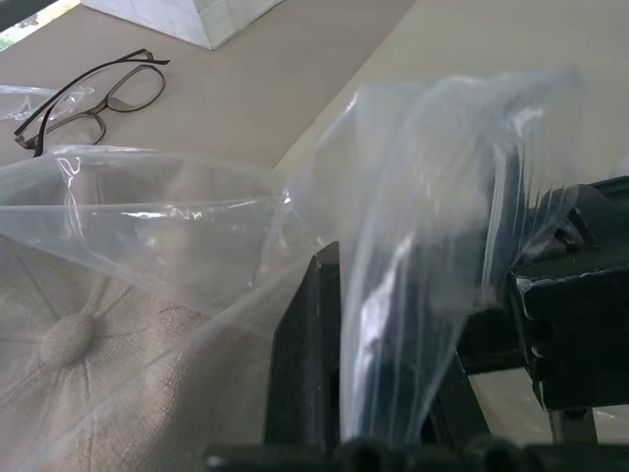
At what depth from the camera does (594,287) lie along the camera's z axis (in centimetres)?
8.1

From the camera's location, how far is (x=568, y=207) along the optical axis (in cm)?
9.1

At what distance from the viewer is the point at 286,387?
0.06m

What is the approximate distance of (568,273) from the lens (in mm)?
84

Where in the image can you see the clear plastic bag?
[442,188]

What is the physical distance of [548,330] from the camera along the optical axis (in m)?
0.08

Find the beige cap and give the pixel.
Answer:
[109,364]

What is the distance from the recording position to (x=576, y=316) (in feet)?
0.25

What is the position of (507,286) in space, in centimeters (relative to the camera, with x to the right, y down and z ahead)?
(4.4, 1.1, 8.7)

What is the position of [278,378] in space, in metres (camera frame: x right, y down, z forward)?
(-0.006, 0.023, 0.064)

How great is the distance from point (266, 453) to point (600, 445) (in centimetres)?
4.4

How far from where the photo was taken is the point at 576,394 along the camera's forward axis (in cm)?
7.9

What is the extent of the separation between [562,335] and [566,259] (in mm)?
19

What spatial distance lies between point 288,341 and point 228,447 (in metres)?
0.02

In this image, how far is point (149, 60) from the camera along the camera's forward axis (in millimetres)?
344
